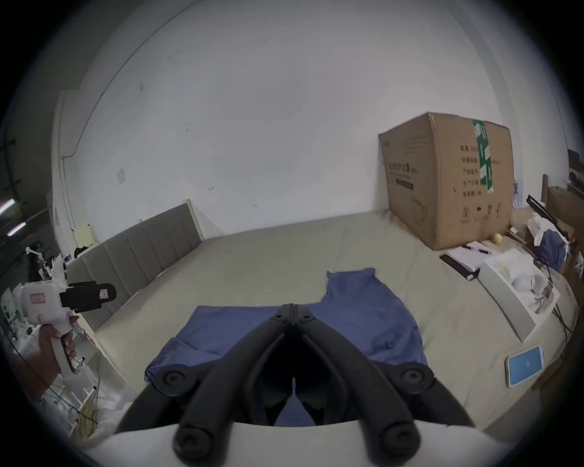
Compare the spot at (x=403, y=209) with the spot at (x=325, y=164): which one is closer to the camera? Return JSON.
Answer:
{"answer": "spot at (x=403, y=209)"}
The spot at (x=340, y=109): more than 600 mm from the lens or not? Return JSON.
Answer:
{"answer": true}
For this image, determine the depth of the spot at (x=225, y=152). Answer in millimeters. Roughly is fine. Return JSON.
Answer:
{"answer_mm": 1106}
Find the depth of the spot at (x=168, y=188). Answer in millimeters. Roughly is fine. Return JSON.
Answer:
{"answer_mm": 1299}
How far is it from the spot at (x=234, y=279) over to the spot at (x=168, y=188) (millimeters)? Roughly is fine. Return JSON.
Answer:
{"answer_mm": 1260}
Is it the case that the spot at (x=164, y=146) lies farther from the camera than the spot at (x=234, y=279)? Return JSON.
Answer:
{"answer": true}
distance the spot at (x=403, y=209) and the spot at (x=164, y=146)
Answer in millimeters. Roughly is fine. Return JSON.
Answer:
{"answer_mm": 1885}
